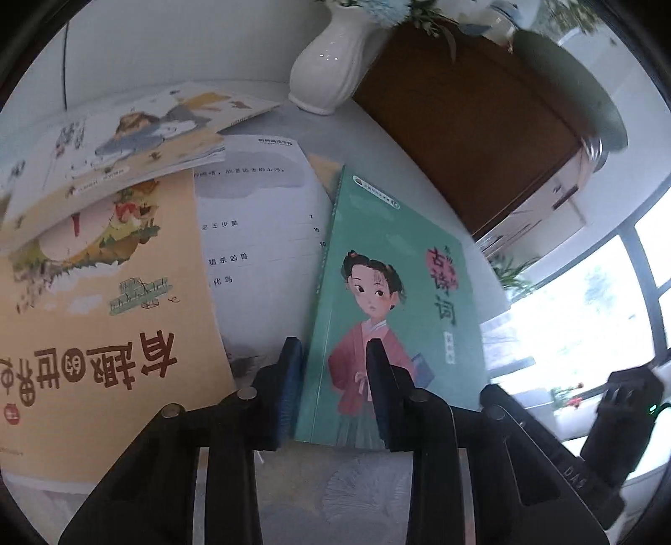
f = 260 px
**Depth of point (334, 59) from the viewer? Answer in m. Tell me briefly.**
The camera sees point (334, 59) at a depth of 0.239 metres.

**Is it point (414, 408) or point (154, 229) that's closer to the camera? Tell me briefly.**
Depth-wise, of point (414, 408) and point (154, 229), the nearer is point (414, 408).

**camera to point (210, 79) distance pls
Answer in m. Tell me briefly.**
Seen from the camera, point (210, 79) lies at a depth of 0.263 metres.

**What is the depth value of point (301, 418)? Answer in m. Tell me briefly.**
The range from the camera to point (301, 418) is 0.111 metres.

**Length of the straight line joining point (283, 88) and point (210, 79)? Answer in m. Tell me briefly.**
The straight-line distance between point (283, 88) and point (210, 79) is 0.118 metres.

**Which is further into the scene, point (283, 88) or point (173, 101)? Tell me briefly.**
Seen from the camera, of point (283, 88) and point (173, 101) the further one is point (283, 88).

